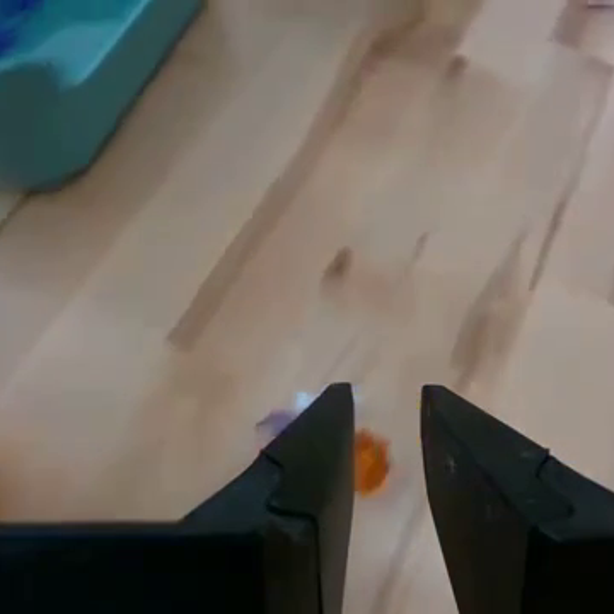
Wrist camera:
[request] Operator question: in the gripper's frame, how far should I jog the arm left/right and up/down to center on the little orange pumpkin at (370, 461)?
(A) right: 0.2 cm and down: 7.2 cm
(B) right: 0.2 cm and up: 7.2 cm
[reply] A
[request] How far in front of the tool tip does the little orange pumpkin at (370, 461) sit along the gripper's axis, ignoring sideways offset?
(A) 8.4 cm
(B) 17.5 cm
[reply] A
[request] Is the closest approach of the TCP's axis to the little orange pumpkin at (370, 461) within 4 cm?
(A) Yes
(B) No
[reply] B
